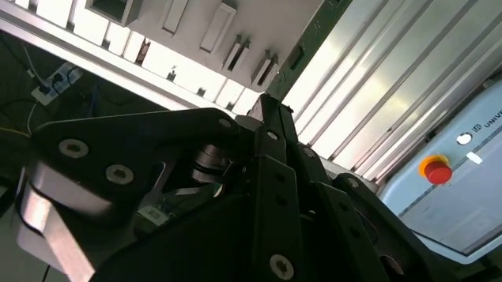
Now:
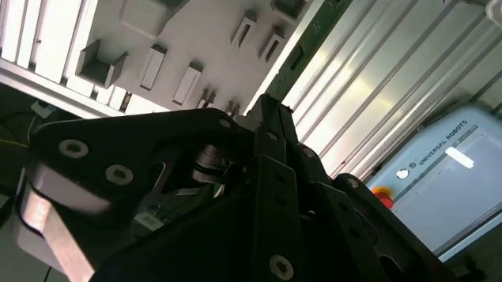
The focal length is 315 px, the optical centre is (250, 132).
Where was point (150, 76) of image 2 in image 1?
[175, 14]
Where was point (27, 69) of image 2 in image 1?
[27, 9]
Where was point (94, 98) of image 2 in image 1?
[106, 47]
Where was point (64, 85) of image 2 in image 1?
[71, 31]
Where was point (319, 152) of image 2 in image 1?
[365, 115]
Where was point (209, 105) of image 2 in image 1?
[243, 51]
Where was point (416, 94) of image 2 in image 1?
[484, 42]
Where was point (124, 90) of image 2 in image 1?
[142, 37]
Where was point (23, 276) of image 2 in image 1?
[23, 270]
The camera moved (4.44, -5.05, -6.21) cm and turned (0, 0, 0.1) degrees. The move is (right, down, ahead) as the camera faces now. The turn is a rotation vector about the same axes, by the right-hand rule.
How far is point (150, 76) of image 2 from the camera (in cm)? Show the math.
Match in image 1: (175, 14)
Lens distortion: small
With the camera's turn undone = (175, 14) rotated by (0, 0, -0.1) degrees = (175, 14)
Parallax in y = 14 - 76 = -62 px
Pixels from centre = 14 - 132 = -118 px
Depth = (focal length * move down - pixels from centre * move ahead) / parallax = (315 * (-5.05) - (-118) * (-6.21)) / (-62) = (-1590.75 - 732.78) / (-62) = -2323.53 / (-62) = 37.5 cm
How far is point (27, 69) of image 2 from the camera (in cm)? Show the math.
Match in image 1: (27, 9)
Lens distortion: small
With the camera's turn undone = (27, 9) rotated by (0, 0, -0.1) degrees = (27, 9)
Parallax in y = 9 - 69 = -60 px
Pixels from centre = 9 - 132 = -123 px
Depth = (focal length * move down - pixels from centre * move ahead) / parallax = (315 * (-5.05) - (-123) * (-6.21)) / (-60) = (-1590.75 - 763.83) / (-60) = -2354.58 / (-60) = 39.2 cm
